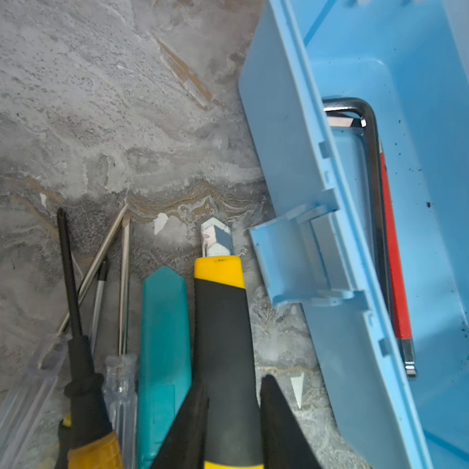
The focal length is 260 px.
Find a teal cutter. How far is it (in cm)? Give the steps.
Location: (164, 345)
Edges: (139, 367), (191, 369)
Apparent size = √((191 − 139)² + (369 − 367)²) = 52 px
Real size ≈ 2.8 cm
Depth = focal length × real size / apparent size = 260 × 2.8 / 52 = 14.0 cm
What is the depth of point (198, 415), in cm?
7.5
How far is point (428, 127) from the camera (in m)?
0.20
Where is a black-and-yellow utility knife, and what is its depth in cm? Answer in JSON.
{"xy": [223, 325], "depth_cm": 14.9}
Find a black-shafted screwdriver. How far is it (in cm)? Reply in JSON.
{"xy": [76, 325], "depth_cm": 12.9}
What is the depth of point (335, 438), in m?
0.17
